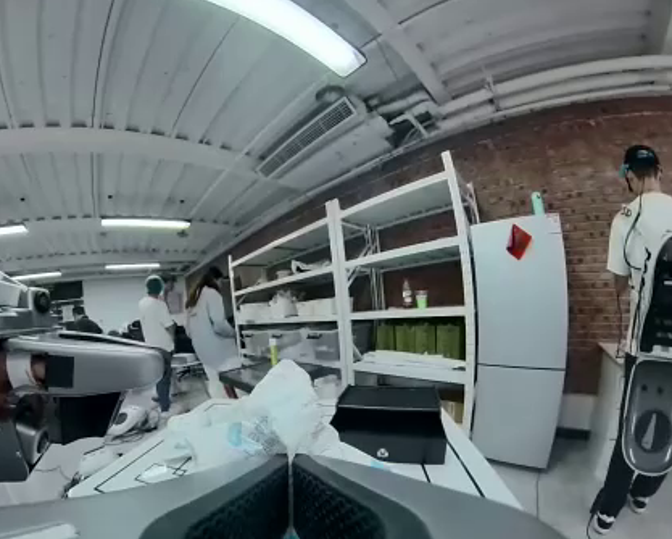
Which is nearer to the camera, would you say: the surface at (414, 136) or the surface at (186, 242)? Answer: The surface at (414, 136) is the nearer one.
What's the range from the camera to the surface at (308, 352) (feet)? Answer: The depth is 7.5 feet.
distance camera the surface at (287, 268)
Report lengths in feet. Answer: 12.0 feet or so.
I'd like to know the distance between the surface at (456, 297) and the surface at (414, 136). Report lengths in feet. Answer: approx 5.2 feet
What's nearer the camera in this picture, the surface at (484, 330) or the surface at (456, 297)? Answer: The surface at (484, 330) is nearer the lens.
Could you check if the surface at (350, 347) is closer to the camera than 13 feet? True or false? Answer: true
